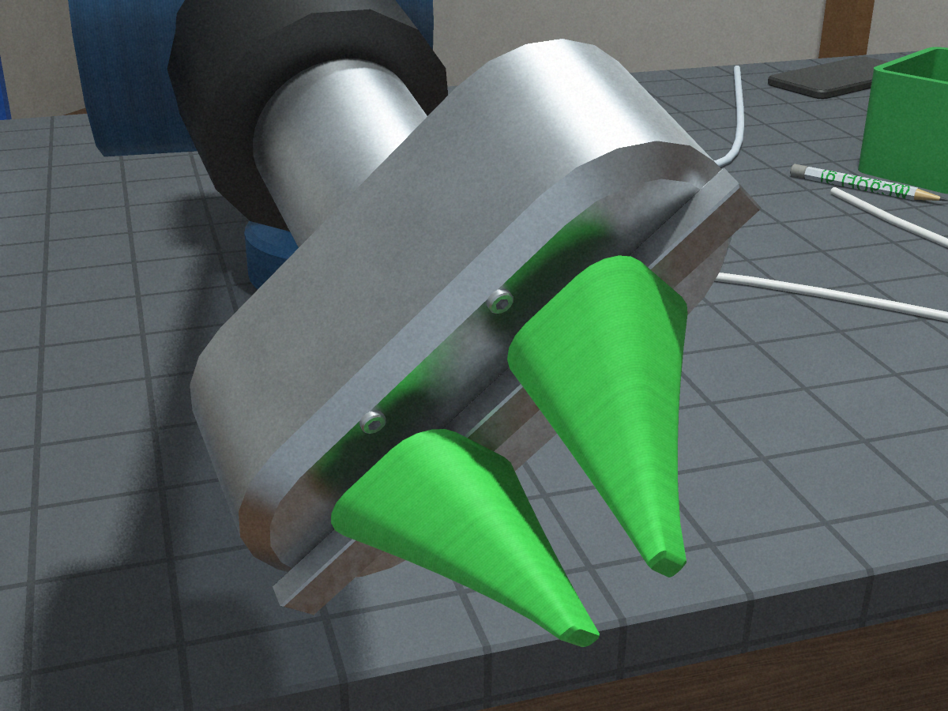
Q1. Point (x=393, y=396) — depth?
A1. approx. 226 millimetres

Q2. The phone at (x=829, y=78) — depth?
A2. approx. 1117 millimetres

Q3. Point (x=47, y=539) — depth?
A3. approx. 486 millimetres

